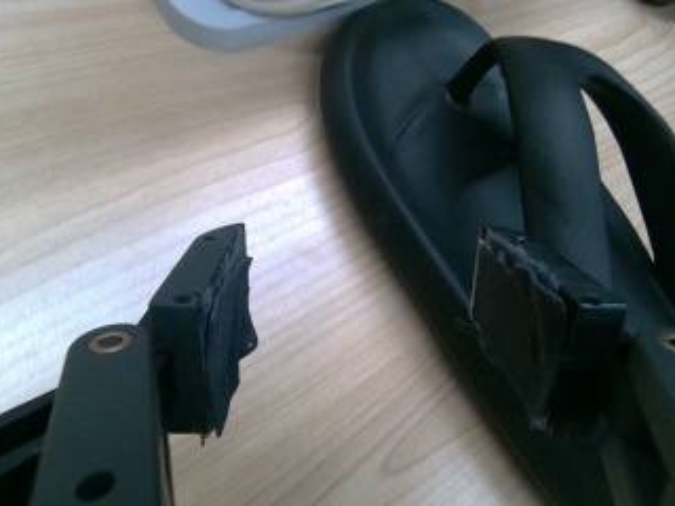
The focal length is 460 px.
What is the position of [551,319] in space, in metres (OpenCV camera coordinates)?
(0.036, 0.011, 0.078)

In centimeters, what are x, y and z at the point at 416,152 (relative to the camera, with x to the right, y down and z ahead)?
(3.2, -4.1, 18.9)

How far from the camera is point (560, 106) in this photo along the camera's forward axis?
162mm

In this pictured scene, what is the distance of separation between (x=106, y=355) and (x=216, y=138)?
0.13 metres

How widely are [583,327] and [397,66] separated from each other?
158 mm

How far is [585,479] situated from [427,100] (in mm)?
154

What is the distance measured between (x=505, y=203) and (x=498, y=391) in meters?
0.08

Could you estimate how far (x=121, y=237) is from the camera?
15.0cm

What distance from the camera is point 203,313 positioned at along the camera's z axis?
7.3cm

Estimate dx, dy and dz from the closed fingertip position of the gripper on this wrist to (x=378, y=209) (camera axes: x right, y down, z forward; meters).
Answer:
(0.010, -0.018, 0.059)

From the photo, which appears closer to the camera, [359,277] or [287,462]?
[287,462]

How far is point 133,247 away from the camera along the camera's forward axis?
15.0 centimetres

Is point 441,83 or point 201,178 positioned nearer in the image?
point 201,178

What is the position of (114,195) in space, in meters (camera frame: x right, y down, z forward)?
(-0.077, -0.020, 0.154)

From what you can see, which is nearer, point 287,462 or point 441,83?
point 287,462

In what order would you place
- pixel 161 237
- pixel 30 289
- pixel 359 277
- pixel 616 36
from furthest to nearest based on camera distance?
1. pixel 616 36
2. pixel 359 277
3. pixel 161 237
4. pixel 30 289

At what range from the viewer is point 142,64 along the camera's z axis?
0.17 m

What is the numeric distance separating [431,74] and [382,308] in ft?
0.36

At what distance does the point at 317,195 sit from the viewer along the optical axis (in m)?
0.18

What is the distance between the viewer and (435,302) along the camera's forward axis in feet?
0.54

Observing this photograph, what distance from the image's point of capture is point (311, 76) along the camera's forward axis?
0.666 feet

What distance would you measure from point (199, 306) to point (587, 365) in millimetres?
63

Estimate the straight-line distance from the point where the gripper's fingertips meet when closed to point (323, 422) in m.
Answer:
0.07

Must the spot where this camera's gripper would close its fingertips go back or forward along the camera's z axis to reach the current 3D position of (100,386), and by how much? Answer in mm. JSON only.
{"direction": "back", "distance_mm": 53}

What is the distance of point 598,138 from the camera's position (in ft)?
0.86

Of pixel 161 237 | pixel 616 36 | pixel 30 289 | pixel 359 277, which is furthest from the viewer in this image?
pixel 616 36

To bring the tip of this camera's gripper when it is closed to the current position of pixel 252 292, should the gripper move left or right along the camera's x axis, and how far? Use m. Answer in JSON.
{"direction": "left", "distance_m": 0.035}
